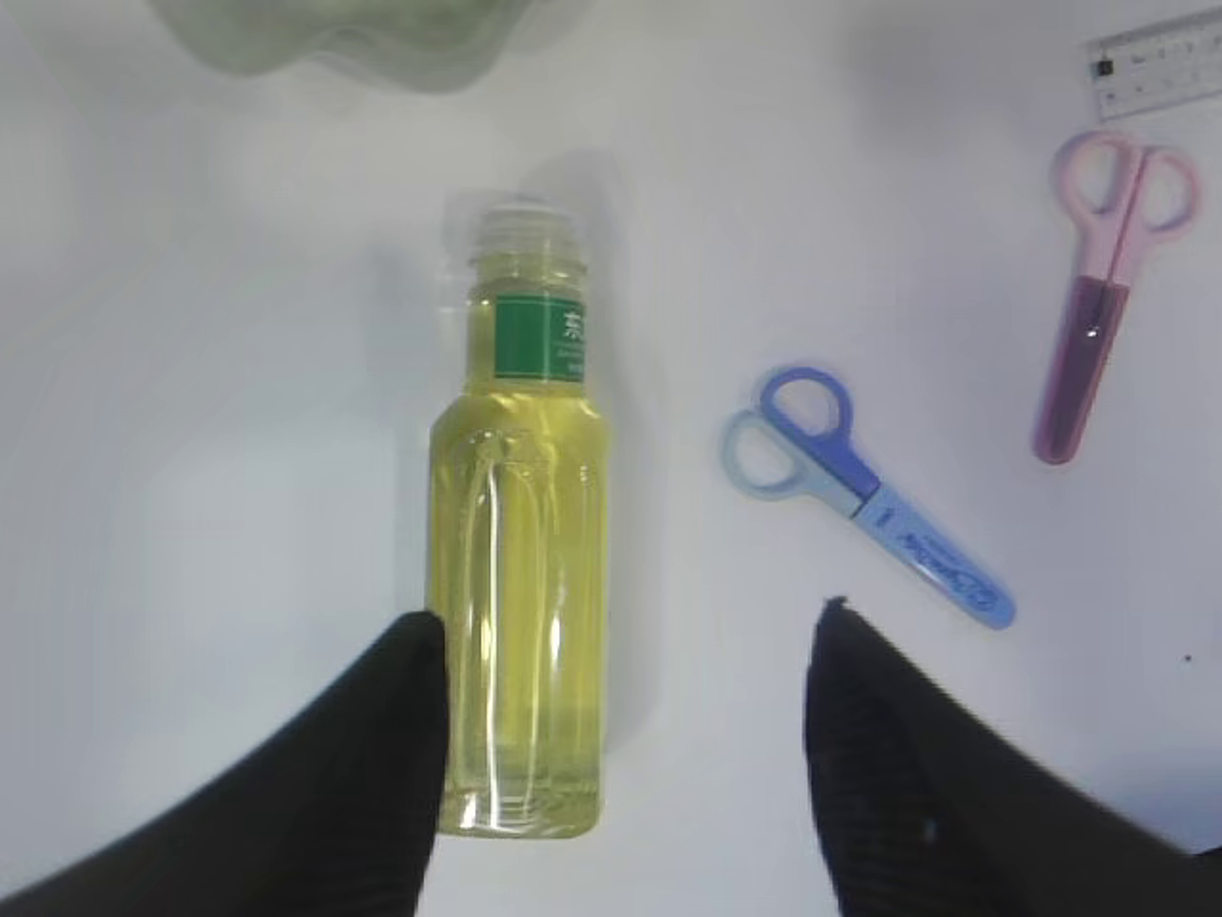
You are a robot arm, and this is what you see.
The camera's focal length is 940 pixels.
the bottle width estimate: 5.7 cm.
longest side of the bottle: 21.9 cm.
